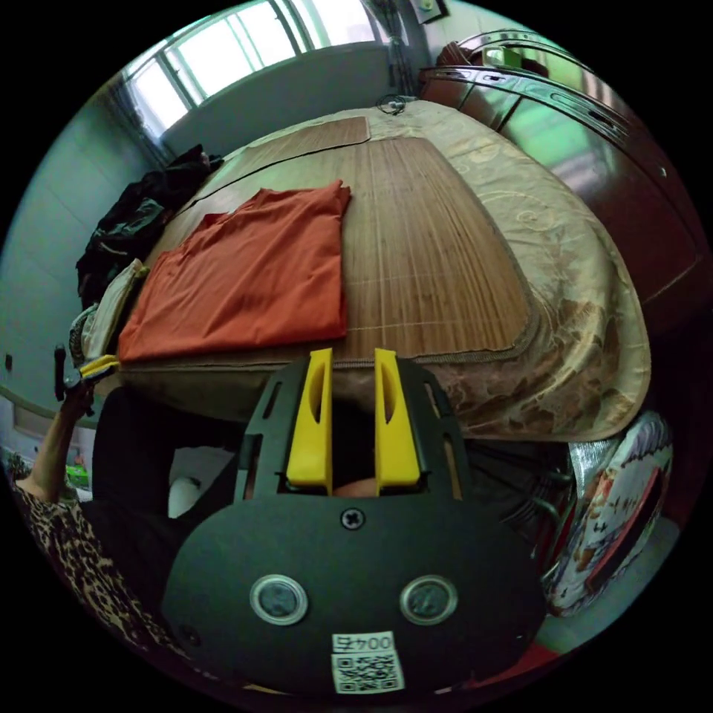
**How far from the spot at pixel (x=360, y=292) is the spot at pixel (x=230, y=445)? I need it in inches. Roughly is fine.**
Roughly 43in

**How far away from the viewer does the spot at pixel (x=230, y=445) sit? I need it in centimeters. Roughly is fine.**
Roughly 94cm

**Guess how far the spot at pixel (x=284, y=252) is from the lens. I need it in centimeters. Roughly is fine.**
Roughly 35cm

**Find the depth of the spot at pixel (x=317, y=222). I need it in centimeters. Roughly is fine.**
Roughly 36cm

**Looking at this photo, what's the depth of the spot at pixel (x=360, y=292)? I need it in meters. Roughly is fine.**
Roughly 0.30m

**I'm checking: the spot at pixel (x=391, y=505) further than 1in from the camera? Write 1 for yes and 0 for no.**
1

